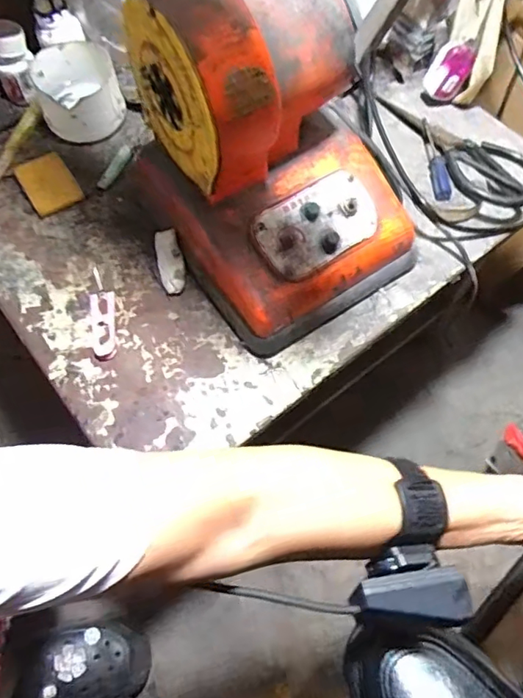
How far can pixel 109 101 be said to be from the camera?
1.812ft

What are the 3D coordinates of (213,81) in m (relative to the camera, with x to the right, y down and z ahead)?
(-0.031, -0.173, 0.338)

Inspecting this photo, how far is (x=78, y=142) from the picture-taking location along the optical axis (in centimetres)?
59.2

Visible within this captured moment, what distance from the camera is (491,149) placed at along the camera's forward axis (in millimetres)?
587

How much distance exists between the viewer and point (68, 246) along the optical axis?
535mm

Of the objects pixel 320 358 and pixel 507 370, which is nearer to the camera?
pixel 320 358

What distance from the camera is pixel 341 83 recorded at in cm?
42.1

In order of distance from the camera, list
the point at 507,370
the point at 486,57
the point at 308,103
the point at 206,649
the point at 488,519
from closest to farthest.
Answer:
1. the point at 488,519
2. the point at 308,103
3. the point at 486,57
4. the point at 206,649
5. the point at 507,370

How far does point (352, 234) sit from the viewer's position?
0.466 meters

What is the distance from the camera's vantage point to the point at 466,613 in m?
0.326

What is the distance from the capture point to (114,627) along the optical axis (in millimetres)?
693

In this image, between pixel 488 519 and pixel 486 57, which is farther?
pixel 486 57

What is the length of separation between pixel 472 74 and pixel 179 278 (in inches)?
15.68

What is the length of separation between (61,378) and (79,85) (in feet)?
1.134

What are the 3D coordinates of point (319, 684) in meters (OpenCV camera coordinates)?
(0.078, 0.444, 0.717)

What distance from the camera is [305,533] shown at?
306mm

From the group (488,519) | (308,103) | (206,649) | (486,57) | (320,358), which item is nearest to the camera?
(488,519)

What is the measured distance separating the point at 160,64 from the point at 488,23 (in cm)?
37.9

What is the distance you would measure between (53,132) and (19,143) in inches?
1.53

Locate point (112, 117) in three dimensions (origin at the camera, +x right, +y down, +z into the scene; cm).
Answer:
(-16.6, -25.8, 58.4)

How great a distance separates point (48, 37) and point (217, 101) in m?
0.351

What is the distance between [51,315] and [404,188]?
14.35 inches

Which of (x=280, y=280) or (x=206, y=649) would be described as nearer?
(x=280, y=280)
